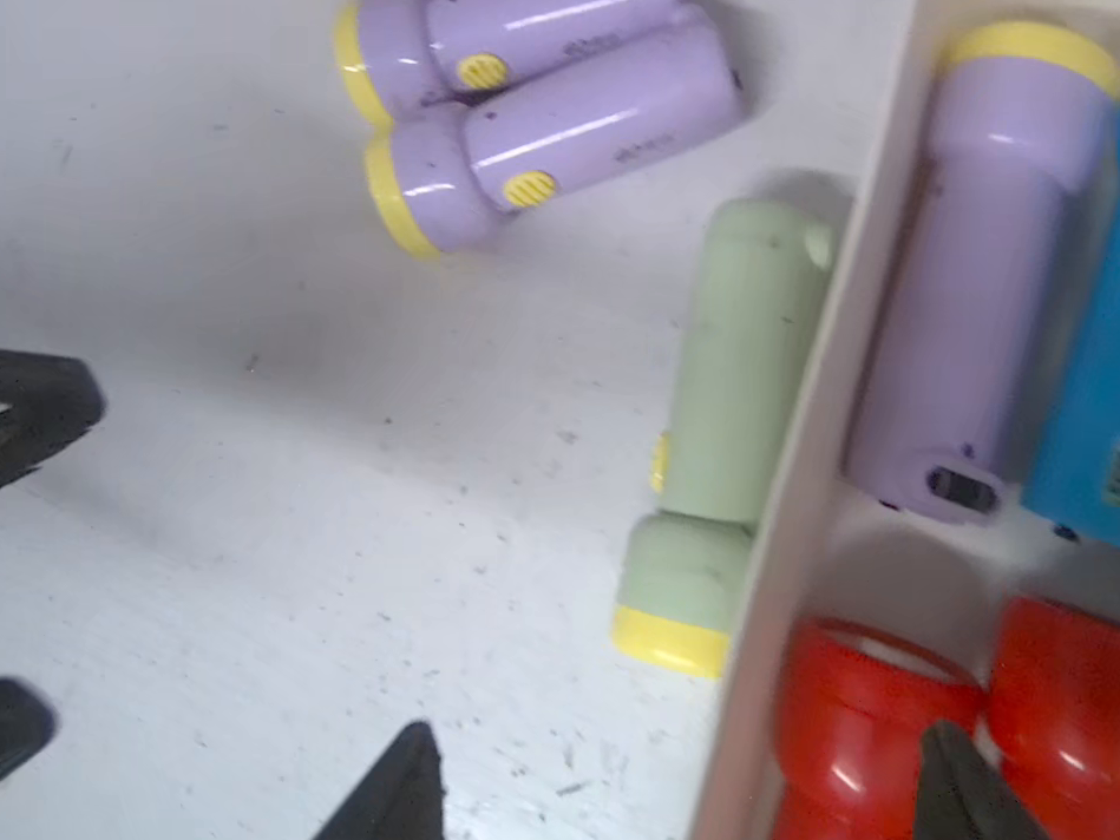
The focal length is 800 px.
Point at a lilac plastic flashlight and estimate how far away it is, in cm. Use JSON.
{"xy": [1028, 85], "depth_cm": 20.1}
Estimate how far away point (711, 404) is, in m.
0.214
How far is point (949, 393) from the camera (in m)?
0.198
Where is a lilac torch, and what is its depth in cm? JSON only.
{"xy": [421, 45], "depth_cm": 27.2}
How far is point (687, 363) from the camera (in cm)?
22.4
